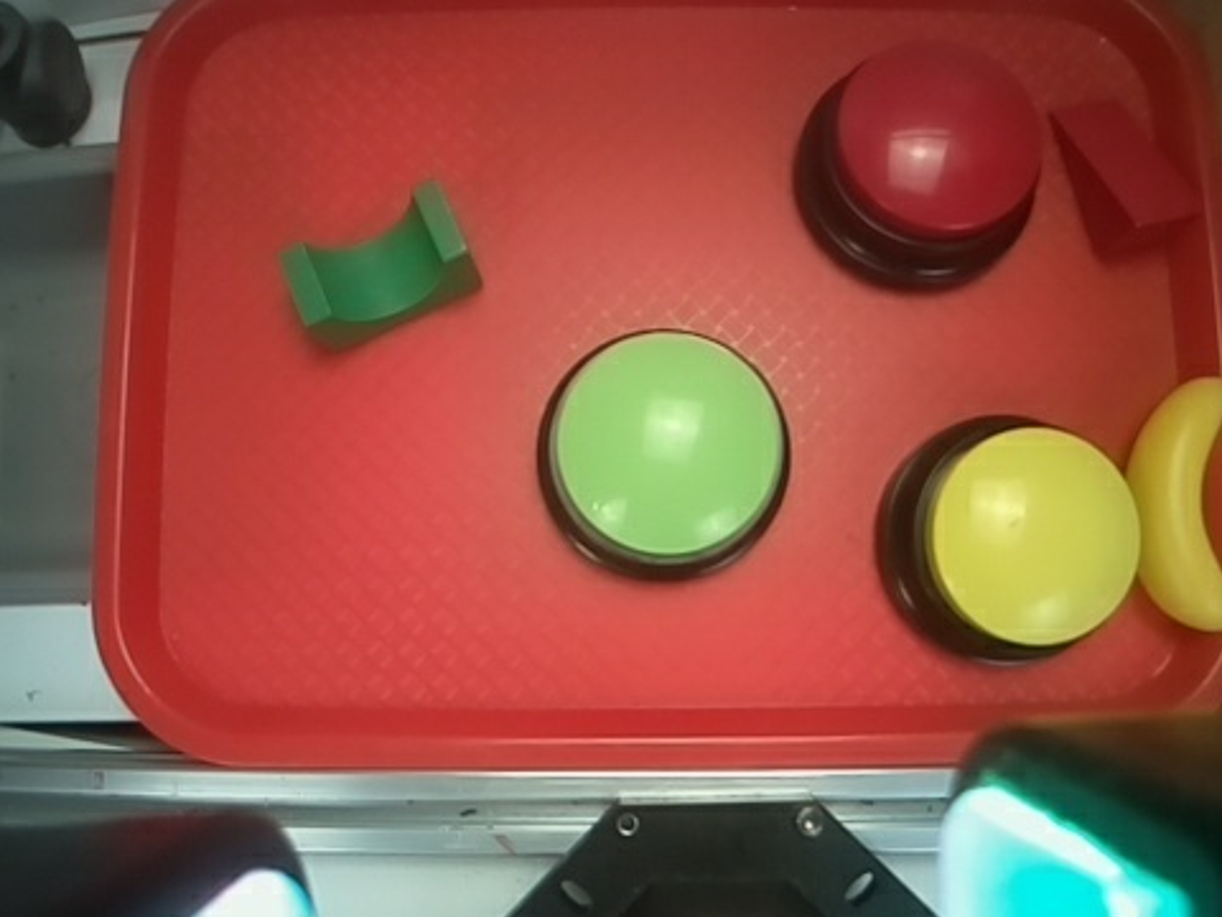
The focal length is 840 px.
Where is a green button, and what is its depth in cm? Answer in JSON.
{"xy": [660, 441], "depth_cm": 27.2}
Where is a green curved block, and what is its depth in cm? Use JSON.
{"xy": [383, 266], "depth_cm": 30.2}
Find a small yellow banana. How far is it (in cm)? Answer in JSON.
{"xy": [1192, 503], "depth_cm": 28.2}
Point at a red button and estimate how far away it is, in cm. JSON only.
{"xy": [922, 154], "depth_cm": 27.7}
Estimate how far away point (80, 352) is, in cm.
30.7
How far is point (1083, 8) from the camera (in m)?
0.31
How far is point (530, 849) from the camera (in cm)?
29.6
